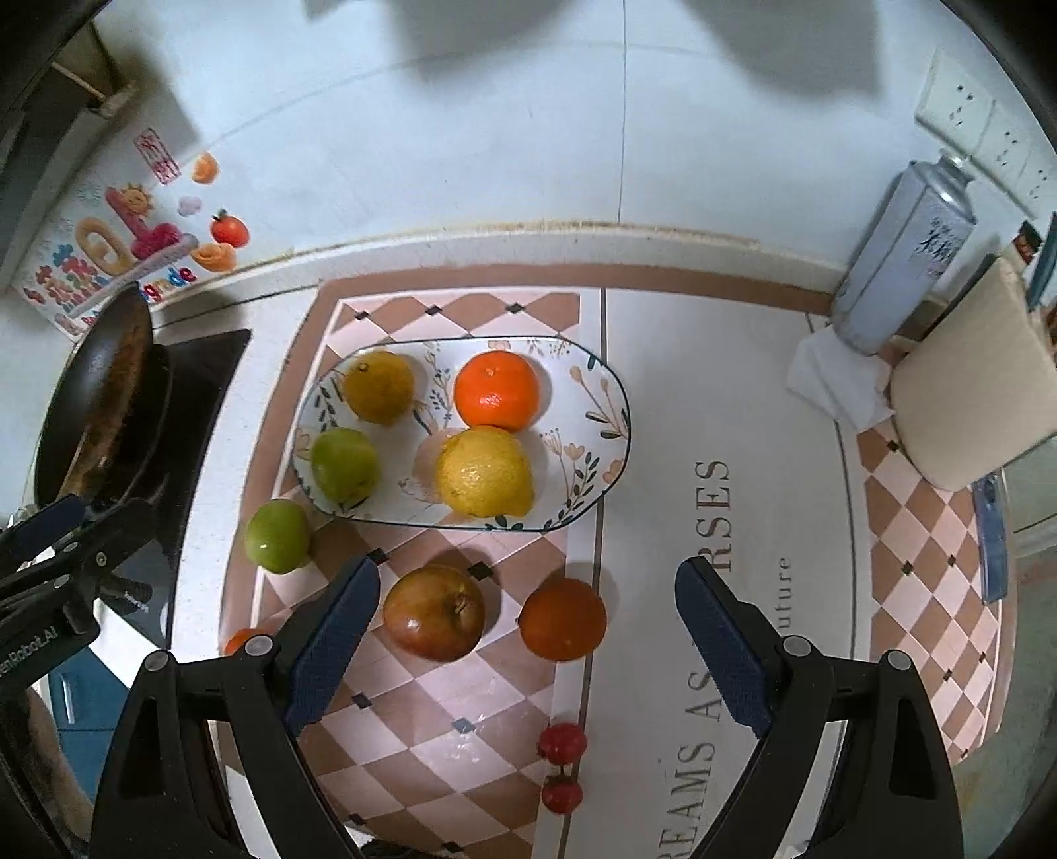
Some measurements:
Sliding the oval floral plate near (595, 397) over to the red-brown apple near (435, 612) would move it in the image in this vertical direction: down.
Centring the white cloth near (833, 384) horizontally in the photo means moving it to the left.
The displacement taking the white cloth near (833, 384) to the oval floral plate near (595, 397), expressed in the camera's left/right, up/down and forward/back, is 24cm left, 2cm down and 1cm forward.
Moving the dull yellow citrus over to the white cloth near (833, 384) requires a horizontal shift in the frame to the right.
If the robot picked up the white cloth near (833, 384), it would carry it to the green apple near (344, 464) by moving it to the left in the frame.
